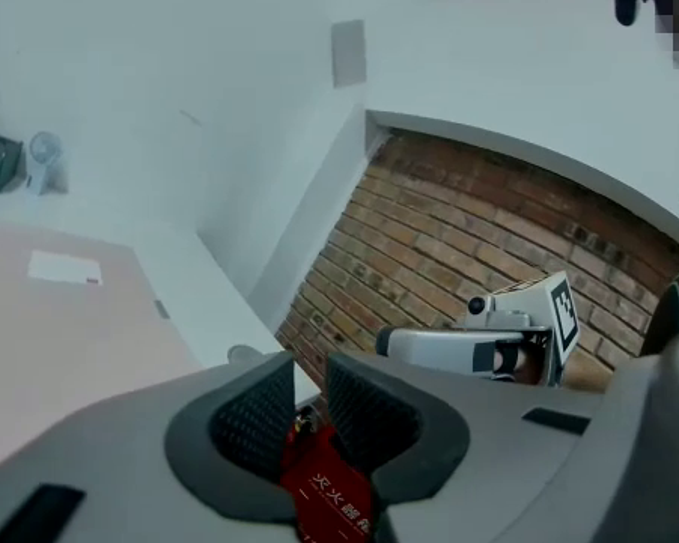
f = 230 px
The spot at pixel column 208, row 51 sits 351 mm from the camera.
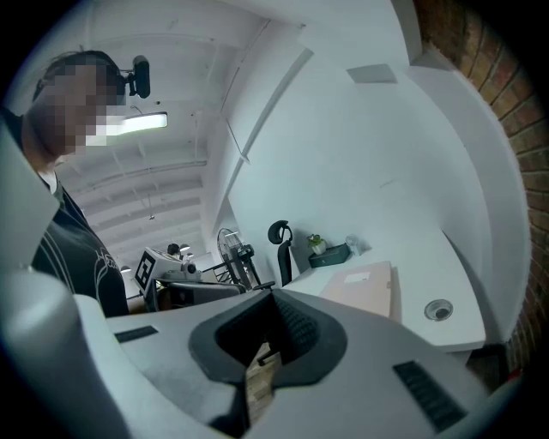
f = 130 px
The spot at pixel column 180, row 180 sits 3103 mm from the camera.
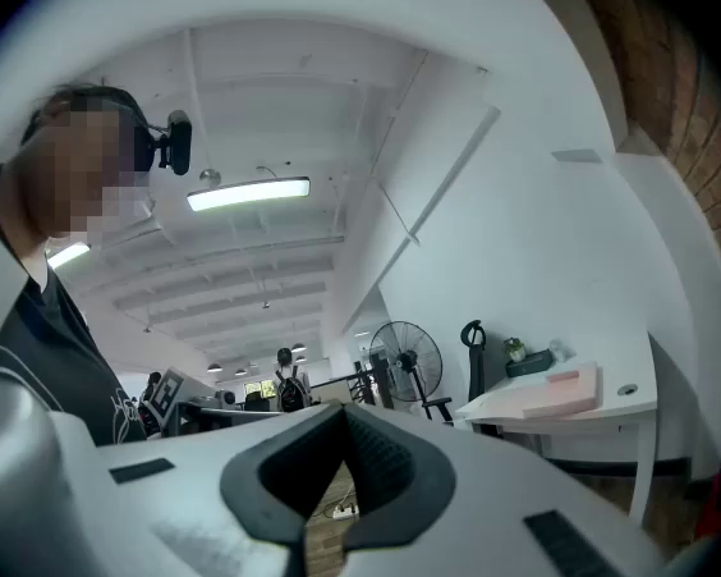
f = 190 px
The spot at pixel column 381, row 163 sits 2009 mm from the camera.
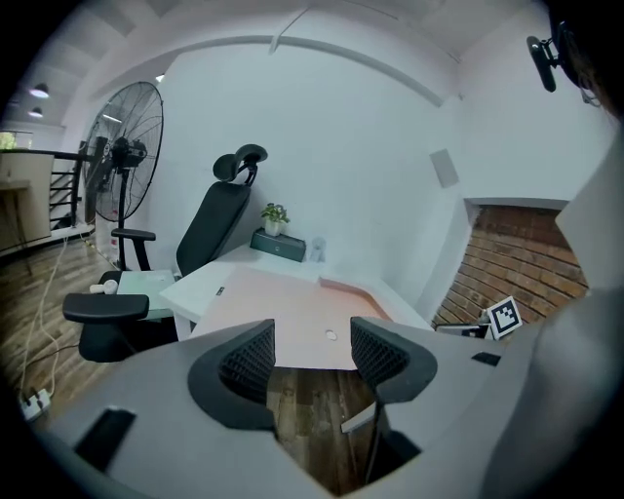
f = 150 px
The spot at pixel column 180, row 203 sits 694 mm from the camera.
